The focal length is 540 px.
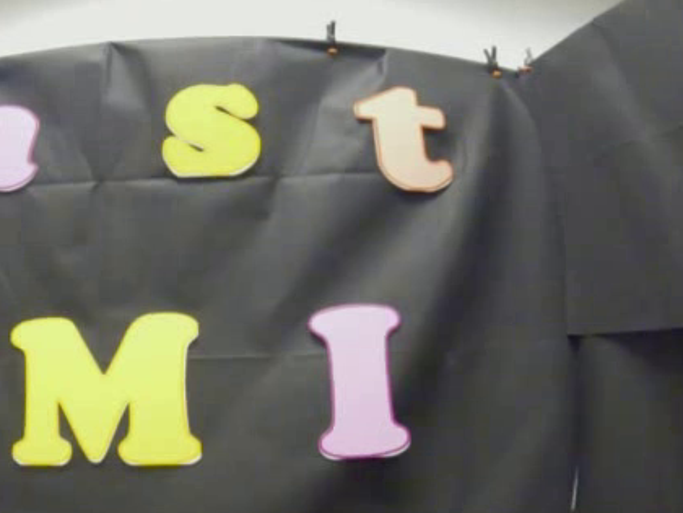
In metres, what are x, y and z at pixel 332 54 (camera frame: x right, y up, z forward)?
(0.010, 0.537, 1.132)

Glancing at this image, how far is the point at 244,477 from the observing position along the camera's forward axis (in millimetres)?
812

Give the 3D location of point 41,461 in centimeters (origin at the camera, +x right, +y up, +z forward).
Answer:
(-53.6, -39.9, 74.9)

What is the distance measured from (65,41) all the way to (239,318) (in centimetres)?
85.5

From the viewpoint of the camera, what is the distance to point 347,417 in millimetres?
879

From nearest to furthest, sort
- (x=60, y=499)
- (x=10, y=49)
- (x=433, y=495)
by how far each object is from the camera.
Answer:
(x=60, y=499) < (x=433, y=495) < (x=10, y=49)

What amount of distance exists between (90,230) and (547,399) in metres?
0.958

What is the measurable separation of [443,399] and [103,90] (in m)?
0.977

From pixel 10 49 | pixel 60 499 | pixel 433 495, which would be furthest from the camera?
pixel 10 49

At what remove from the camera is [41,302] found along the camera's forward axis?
849 millimetres

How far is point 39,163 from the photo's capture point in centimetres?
91.4

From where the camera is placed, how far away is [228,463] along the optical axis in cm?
81.8

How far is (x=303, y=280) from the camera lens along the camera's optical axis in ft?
3.134

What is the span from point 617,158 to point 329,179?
581mm

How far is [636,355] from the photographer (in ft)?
2.717

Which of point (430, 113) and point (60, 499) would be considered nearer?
point (60, 499)

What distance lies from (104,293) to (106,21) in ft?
2.535

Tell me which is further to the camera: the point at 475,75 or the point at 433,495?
the point at 475,75

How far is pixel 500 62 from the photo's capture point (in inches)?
48.39

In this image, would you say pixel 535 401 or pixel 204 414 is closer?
pixel 204 414

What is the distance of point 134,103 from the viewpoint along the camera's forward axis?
99.0cm

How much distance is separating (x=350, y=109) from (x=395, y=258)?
38.1 cm

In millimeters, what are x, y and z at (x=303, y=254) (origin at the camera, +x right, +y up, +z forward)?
(-70, 3, 970)
